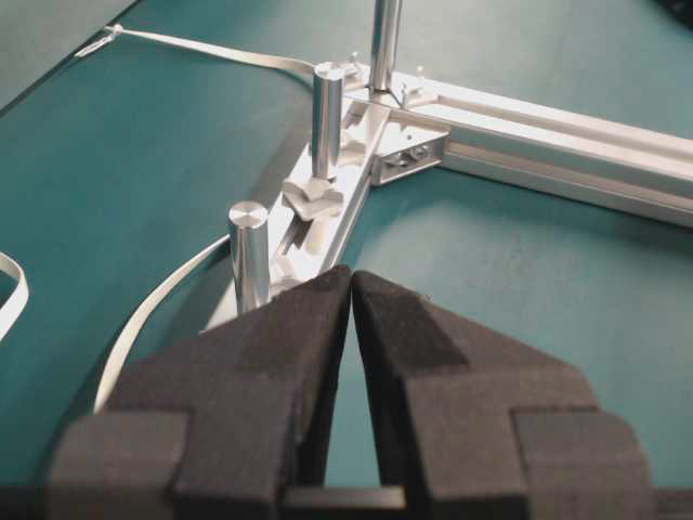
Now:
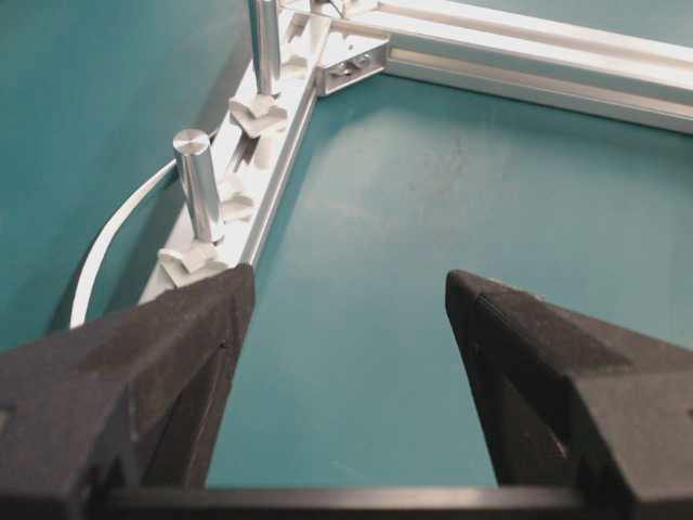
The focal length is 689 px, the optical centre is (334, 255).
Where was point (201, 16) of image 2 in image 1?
[255, 103]
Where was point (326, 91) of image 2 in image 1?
[381, 180]
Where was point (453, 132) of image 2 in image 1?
[512, 230]
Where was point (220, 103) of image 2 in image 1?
[271, 186]
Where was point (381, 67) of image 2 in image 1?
[438, 160]
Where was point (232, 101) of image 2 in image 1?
[286, 181]
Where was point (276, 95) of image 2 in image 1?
[332, 180]
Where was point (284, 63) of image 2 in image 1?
[342, 147]
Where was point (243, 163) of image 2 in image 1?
[293, 247]
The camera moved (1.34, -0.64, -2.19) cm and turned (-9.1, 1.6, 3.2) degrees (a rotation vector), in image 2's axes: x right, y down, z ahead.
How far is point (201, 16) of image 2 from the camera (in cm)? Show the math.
Match in image 1: (255, 103)
Lens distortion: small
With the camera's turn undone = (255, 103) rotated by (9.1, -1.6, -3.2) degrees = (219, -12)
Shift in y = -12 − 16 = -28 px
Pixels from centre = -12 − 255 = -267 px
Depth = (focal length × move down − pixels from centre × move ahead) ÷ shift = (689 × (-0.64) − (-267) × (-2.19)) ÷ (-28) = (-440.96 − 584.73) ÷ (-28) = -1025.69 ÷ (-28) = 36.6 cm
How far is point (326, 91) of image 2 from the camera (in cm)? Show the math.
Match in image 1: (381, 180)
Lens distortion: small
With the camera's turn undone = (381, 180) rotated by (9.1, -1.6, -3.2) degrees = (355, 65)
Shift in x = 355 − 326 = 29 px
Pixels from centre = 355 − 334 = 21 px
Depth = (focal length × move right − pixels from centre × move ahead) ÷ shift = (689 × 1.34 − 21 × (-2.19)) ÷ 29 = (923.26 − (-45.99)) ÷ 29 = 969.25 ÷ 29 = 33.4 cm
